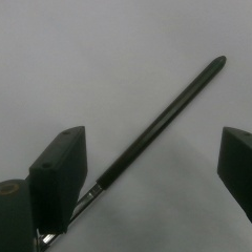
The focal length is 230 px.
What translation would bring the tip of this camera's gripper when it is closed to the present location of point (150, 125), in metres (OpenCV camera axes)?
(0.003, -0.007, 0.025)

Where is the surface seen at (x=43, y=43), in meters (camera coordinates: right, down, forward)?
(-0.050, -0.050, 0.140)

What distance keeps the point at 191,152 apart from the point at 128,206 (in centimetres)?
4.9

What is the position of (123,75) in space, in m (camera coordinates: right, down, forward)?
(-0.001, -0.031, 0.140)

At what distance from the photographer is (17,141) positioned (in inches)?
5.34

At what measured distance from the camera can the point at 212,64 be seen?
0.140 metres

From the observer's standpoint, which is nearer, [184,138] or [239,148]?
[239,148]

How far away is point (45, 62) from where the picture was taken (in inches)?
5.49

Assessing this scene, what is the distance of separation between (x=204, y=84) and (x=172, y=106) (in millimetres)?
24

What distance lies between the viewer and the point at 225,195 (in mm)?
135

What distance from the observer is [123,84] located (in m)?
0.139

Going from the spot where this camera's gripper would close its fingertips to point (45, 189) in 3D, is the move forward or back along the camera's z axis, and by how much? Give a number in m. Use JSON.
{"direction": "back", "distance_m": 0.046}

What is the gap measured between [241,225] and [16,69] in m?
0.165

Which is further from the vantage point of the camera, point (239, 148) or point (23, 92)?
point (23, 92)

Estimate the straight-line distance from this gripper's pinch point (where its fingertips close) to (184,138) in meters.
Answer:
0.035

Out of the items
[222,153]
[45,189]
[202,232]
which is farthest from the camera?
[202,232]

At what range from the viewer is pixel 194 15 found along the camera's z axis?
0.144m

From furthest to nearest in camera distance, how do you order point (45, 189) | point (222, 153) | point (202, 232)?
point (202, 232) > point (222, 153) > point (45, 189)

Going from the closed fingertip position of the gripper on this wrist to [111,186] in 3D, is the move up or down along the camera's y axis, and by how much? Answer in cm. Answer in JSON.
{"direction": "down", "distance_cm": 2.9}

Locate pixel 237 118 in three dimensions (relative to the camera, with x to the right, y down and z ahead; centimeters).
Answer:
(6.9, -0.5, 13.9)

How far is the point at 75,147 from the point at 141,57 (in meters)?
0.081

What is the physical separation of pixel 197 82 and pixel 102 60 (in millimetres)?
59

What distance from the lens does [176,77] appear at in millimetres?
140

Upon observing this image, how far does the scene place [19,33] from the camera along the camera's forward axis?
141 millimetres

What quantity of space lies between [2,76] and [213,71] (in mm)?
128

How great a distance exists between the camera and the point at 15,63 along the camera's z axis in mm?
139

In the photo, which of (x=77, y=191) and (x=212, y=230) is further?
(x=212, y=230)
